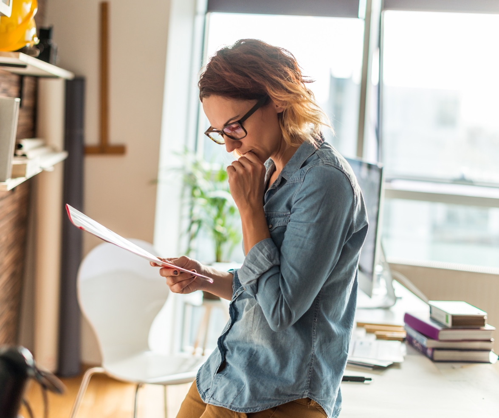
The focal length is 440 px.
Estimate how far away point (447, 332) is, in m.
1.501
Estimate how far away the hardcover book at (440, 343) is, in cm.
150.0
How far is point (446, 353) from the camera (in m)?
1.493
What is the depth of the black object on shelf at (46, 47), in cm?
211.7
